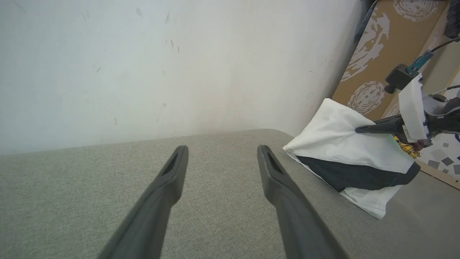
> Going by the image alone, is the tall cardboard box seen at (406, 23) on the right or the left of the garment seen at (328, 142)?
Right.
> with the garment seen at (328, 142) as reference, is the tall cardboard box seen at (406, 23) up or down in the image
Up.
> Which horizontal direction must the black fabric seen at (344, 175) itself travel to be centred in the picture?
Left.
> Is the garment seen at (328, 142) narrow enough to fit between gripper fingers opened all the way to 25 cm? Yes or no?
Yes.
> Does moving the tall cardboard box seen at (406, 23) to where the black fabric seen at (344, 175) is mean moving it farther from the camera or closer to the camera?
Closer.
> Against the tall cardboard box seen at (406, 23), is the garment seen at (328, 142) nearer to or farther from the camera? Reply closer or farther.
Closer.
> To place the black fabric seen at (344, 175) at the tall cardboard box seen at (406, 23), would a person move it down or up in the picture?
Up.
